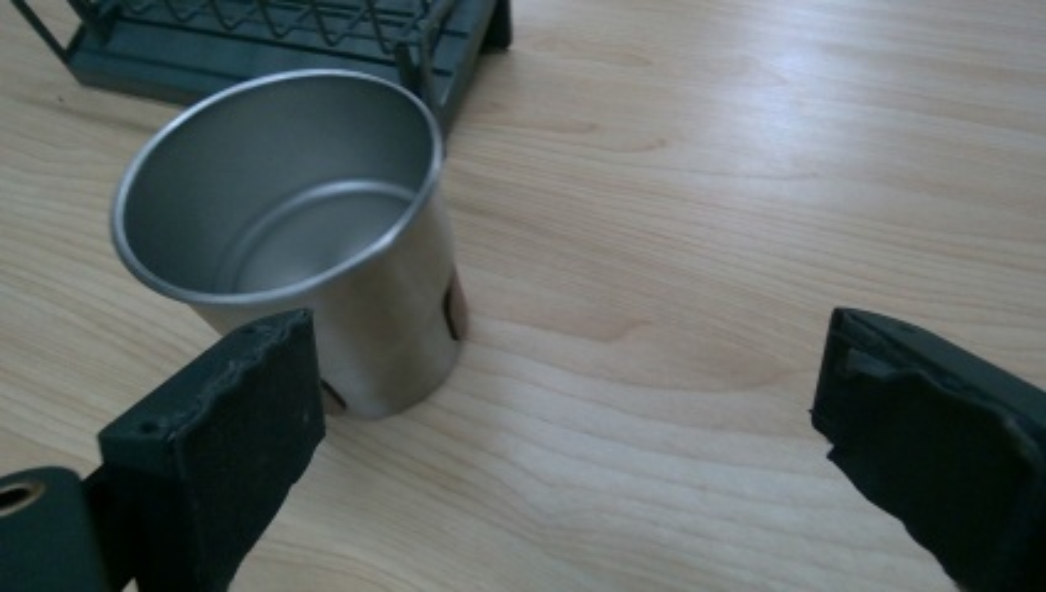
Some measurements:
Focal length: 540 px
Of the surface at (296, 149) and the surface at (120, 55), the surface at (120, 55) is lower.
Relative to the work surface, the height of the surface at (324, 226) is 1.3 inches.
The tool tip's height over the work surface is 2.8 inches.
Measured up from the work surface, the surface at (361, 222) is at 1.3 inches.
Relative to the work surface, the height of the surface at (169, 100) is 0.0 inches.
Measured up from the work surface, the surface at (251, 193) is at 2.2 inches.
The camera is 6.7 inches above the work surface.
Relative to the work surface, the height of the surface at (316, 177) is 2.0 inches.
